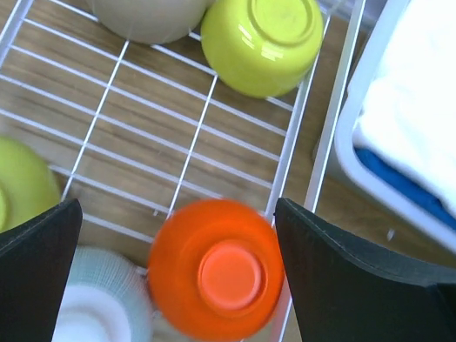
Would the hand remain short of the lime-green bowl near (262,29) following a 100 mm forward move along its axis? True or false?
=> true
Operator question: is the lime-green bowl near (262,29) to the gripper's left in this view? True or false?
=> false
